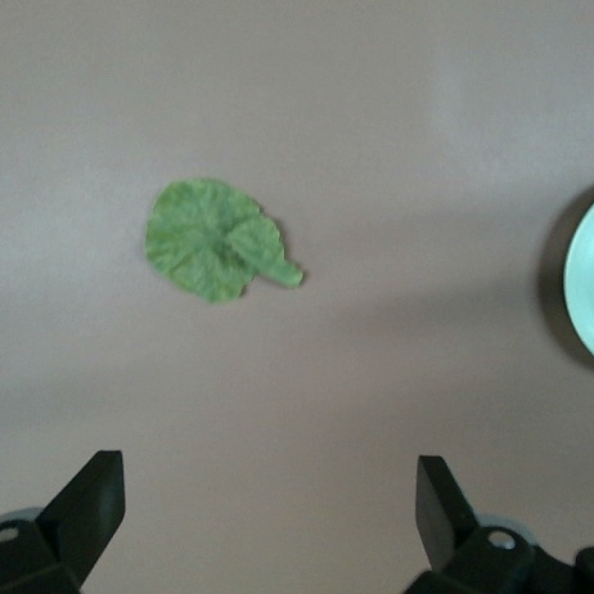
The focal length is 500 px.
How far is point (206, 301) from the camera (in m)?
0.467
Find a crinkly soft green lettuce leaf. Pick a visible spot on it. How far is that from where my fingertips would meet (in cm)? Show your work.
Where the fingertips would meet: pixel (271, 479), depth: about 16.4 cm
Crinkly soft green lettuce leaf: pixel (211, 239), depth: about 45.5 cm
Ahead = object depth - fingertip depth = 45.5 - 16.4 = 29.1 cm
Right of the fingertips: about -7.2 cm
Down from the fingertips: about -10.9 cm
Total distance = sqrt(ahead^2 + right^2 + down^2) = sqrt(29.1^2 + (-7.2)^2 + (-10.9)^2) = 31.9 cm
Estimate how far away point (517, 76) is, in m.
0.445
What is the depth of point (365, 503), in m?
0.497
